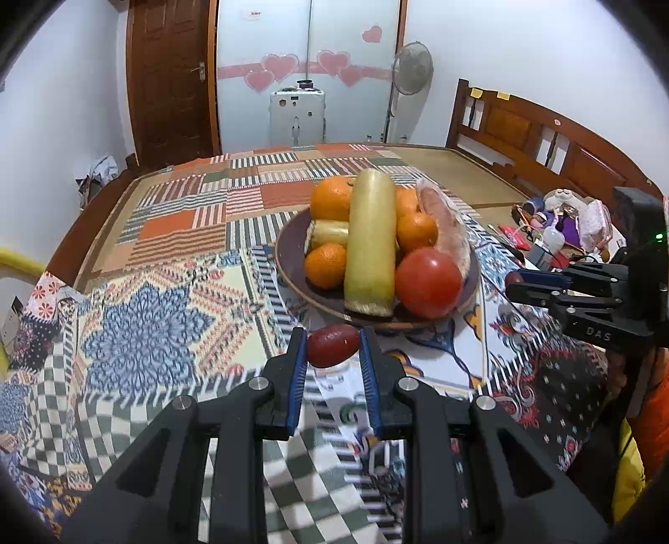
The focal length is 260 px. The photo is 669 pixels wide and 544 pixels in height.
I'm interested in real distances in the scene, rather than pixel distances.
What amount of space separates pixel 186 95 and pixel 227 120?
75.0 cm

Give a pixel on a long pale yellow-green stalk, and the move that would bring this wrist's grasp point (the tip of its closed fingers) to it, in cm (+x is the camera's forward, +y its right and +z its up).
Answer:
(372, 247), offset (4.4, 2.6, 5.0)

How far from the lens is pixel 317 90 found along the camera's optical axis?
1.439 metres

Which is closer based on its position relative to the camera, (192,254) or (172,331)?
(172,331)

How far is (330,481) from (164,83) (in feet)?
9.222

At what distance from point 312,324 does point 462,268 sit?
135 millimetres

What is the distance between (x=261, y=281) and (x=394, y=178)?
2.769 feet

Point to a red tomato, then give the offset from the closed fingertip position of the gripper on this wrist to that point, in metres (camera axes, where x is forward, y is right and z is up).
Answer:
[429,283], offset (0.023, 0.059, 0.026)

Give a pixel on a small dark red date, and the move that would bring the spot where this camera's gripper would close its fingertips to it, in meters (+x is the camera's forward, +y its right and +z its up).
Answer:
[333,345], offset (-0.021, 0.000, 0.001)

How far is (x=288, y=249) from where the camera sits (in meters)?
0.234

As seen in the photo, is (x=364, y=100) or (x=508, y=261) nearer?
(x=508, y=261)

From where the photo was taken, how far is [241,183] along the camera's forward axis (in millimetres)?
824

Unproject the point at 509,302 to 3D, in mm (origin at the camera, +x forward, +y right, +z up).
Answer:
(221, 181, -34)

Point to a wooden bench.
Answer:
(544,142)

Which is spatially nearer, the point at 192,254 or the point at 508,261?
the point at 508,261

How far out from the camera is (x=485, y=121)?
1157mm

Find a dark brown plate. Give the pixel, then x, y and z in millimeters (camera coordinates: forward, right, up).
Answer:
[293,234], at (253, -42, 35)

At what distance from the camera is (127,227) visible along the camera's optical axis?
612 mm

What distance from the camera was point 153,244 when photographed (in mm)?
555

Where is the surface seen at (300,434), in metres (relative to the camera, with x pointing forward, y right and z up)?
(0.131, -0.021, -0.100)

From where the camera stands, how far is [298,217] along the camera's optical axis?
27.1 centimetres

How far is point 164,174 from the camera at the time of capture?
922 millimetres
